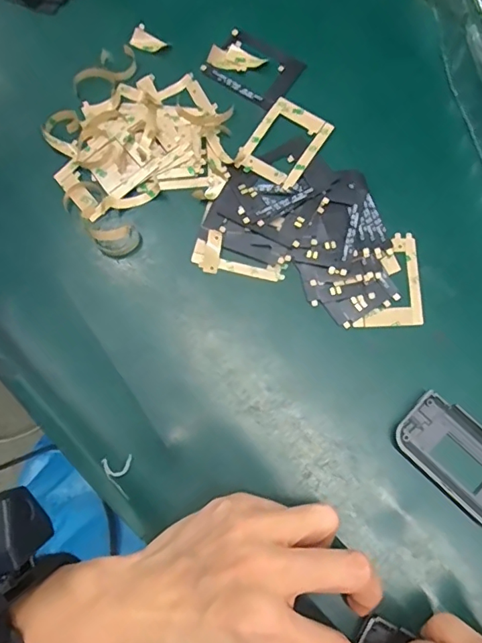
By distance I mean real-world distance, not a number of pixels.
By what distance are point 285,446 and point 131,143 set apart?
0.20 m

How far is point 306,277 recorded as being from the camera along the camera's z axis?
28.2 cm

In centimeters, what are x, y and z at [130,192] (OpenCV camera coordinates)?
(-6.7, -7.7, 30.0)

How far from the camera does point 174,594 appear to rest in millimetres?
209

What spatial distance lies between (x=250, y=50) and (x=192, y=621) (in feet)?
1.06

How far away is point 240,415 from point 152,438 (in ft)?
0.16

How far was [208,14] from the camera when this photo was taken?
0.33 m

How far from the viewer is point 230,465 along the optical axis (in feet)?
0.85

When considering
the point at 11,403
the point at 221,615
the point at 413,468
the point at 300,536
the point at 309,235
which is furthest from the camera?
the point at 11,403

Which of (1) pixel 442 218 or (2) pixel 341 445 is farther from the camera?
(1) pixel 442 218

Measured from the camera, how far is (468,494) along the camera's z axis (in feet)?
0.82

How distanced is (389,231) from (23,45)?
0.859 feet

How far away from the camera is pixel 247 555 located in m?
0.20

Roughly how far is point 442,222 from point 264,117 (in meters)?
0.12

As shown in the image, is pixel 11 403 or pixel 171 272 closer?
pixel 171 272

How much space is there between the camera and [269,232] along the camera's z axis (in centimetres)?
28.9

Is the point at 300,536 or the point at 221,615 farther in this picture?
the point at 300,536

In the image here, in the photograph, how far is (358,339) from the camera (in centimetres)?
27.5

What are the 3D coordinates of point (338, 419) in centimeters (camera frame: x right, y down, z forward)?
(5.4, 5.4, 26.4)

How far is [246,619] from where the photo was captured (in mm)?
187

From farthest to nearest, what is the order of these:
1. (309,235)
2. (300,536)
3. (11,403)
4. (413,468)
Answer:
(11,403) > (309,235) > (413,468) > (300,536)

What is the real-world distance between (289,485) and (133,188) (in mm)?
196

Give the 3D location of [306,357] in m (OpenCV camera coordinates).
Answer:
(0.037, 0.020, 0.273)
